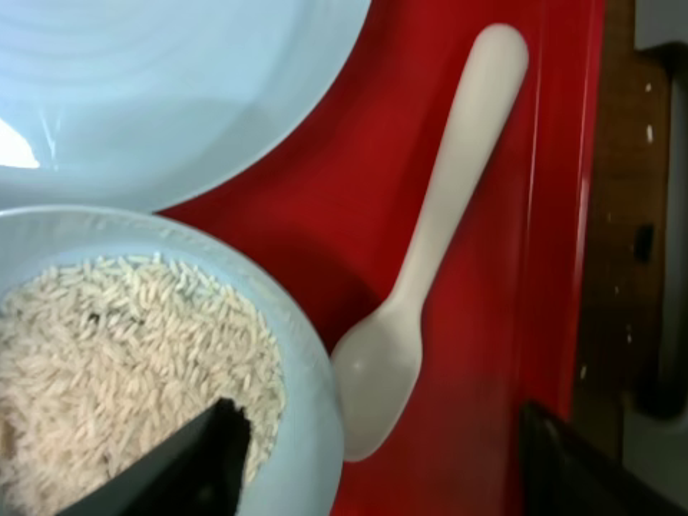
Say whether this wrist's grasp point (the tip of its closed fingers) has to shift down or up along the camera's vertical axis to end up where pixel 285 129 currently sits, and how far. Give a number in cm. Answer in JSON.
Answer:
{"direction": "up", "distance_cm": 7.0}

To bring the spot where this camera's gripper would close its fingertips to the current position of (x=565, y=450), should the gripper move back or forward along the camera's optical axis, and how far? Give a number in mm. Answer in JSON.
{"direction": "back", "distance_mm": 27}

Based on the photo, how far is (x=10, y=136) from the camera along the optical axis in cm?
13.8

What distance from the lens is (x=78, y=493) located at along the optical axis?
0.142m

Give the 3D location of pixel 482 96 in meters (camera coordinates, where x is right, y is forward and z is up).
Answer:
(0.047, 0.154, 0.055)

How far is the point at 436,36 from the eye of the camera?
0.517 feet

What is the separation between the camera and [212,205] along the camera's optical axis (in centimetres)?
15.2

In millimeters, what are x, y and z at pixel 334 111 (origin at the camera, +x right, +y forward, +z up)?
(-3, 155, 49)

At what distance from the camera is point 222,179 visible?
0.442 ft

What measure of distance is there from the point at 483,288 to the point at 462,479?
7.6cm

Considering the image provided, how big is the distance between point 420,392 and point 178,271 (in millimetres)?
95

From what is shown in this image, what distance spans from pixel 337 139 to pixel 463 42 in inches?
2.24

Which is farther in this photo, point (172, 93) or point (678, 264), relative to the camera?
point (678, 264)

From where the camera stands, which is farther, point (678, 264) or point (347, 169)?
point (678, 264)

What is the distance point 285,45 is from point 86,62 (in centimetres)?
5.7

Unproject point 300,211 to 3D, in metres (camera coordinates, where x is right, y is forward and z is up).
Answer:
(-0.014, 0.156, 0.015)

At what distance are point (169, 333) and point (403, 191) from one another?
87mm

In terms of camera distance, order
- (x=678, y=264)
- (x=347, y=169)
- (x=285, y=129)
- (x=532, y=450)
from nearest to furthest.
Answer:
1. (x=532, y=450)
2. (x=285, y=129)
3. (x=347, y=169)
4. (x=678, y=264)

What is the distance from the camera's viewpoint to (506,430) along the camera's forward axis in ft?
0.592

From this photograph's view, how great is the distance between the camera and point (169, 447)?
73 mm

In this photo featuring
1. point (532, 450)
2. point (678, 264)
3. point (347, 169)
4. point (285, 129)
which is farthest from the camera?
point (678, 264)

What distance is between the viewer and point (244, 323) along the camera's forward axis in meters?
0.143

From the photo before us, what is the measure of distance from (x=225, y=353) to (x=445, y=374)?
81 mm

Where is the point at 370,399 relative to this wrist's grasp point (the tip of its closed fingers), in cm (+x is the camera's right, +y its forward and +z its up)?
(0.2, 6.5, -1.4)

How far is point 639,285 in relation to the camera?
189 mm

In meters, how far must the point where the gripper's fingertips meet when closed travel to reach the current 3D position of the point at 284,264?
0.075

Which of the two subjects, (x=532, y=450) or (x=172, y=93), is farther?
(x=172, y=93)
